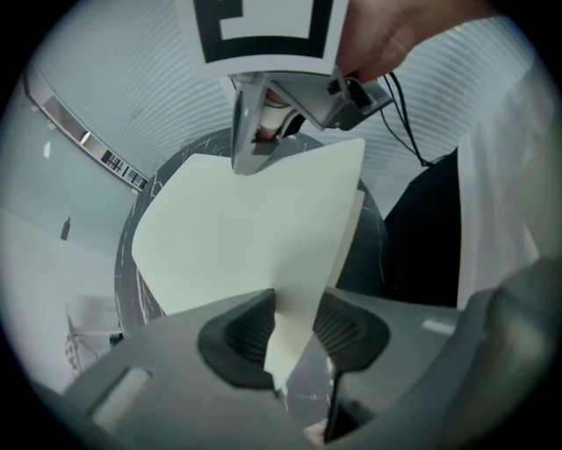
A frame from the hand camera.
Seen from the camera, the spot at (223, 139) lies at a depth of 31.9 centimeters.
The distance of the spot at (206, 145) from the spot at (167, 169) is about 17.2 centimeters.
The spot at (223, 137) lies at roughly 32.2 centimeters from the camera.
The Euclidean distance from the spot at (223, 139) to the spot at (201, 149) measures 7.7 centimeters.
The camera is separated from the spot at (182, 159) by 33.8 centimeters.
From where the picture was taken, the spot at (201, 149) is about 32.6 centimeters away.
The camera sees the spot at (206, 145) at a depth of 32.6 centimeters.
